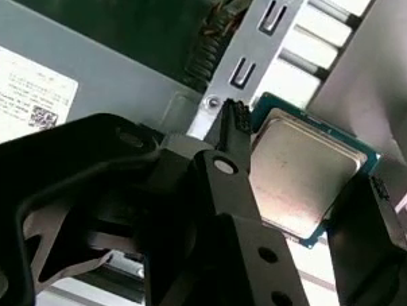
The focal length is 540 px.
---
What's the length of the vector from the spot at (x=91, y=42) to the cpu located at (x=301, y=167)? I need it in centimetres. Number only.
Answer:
10.4
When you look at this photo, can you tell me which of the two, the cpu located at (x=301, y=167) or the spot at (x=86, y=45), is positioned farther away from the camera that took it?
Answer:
spot at (x=86, y=45)
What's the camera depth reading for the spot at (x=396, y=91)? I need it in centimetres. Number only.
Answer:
36.1
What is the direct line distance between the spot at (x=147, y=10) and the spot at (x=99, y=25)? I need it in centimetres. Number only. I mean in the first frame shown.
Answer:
5.7
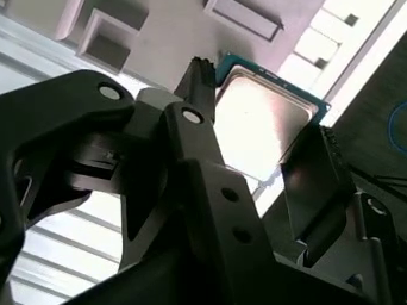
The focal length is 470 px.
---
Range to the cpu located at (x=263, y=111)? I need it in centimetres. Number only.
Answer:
15.7
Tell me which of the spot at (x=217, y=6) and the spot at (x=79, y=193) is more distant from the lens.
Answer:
spot at (x=217, y=6)
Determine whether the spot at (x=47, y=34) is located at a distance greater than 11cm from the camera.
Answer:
yes
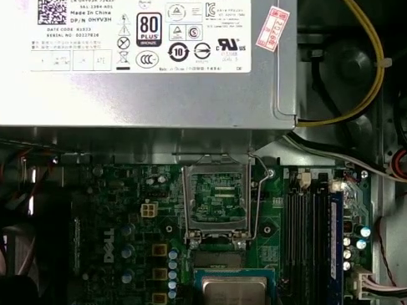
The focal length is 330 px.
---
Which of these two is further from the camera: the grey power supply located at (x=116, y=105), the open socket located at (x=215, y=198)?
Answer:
open socket
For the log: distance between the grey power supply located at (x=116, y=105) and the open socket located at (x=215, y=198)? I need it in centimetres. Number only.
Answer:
14.9
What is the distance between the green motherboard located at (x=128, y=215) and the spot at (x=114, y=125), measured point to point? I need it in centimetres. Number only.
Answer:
15.0
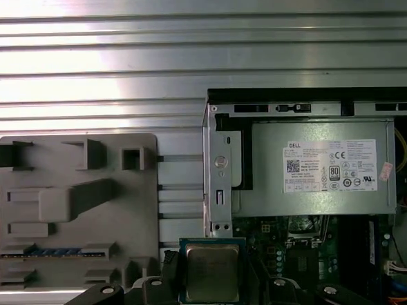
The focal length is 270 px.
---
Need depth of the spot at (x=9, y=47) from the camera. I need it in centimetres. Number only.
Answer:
38.2
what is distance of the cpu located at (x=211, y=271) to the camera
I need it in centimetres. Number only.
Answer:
14.7
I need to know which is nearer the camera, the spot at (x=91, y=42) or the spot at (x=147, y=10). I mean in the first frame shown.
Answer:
spot at (x=91, y=42)
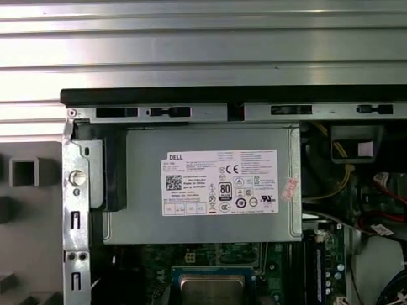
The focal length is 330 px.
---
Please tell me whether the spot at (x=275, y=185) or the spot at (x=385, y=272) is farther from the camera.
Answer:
spot at (x=385, y=272)
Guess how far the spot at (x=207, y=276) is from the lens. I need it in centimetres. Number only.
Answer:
14.9
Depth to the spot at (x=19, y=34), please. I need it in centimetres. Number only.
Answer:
38.4
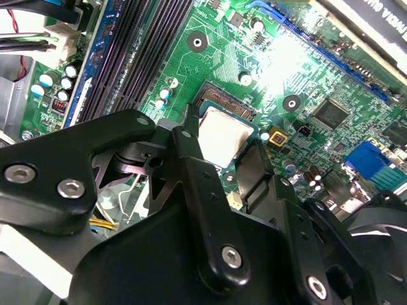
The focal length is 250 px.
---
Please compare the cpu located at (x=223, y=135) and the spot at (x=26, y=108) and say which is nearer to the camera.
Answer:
cpu located at (x=223, y=135)
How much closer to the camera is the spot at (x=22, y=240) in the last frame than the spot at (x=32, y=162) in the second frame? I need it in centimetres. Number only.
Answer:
3.0
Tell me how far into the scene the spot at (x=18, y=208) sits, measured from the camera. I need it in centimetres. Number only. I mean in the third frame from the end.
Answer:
36.6
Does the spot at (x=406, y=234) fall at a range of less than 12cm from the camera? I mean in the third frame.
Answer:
no
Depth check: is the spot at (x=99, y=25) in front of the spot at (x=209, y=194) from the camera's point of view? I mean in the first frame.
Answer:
no
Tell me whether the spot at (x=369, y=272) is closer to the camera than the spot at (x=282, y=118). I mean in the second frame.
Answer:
yes
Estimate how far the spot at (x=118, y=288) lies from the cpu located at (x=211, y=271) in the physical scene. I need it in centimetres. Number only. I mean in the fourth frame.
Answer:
6.0
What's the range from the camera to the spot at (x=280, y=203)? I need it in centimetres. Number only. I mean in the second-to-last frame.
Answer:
22.3
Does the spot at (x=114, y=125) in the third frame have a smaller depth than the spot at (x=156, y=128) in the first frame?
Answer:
yes
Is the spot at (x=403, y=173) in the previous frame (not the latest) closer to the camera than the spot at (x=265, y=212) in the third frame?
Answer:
no
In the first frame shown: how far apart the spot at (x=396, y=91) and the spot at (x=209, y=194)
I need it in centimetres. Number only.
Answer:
29.6
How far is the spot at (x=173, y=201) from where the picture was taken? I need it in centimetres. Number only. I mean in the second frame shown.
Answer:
9.4
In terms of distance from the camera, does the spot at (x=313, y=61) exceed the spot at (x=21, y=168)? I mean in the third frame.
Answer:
yes
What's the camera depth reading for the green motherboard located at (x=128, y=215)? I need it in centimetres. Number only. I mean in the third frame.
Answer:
25.2
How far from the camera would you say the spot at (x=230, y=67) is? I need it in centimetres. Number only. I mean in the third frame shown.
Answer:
11.5
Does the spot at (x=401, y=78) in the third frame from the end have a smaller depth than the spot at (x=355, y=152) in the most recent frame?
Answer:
no
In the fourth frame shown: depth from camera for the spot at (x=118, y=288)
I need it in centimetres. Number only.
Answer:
10.1
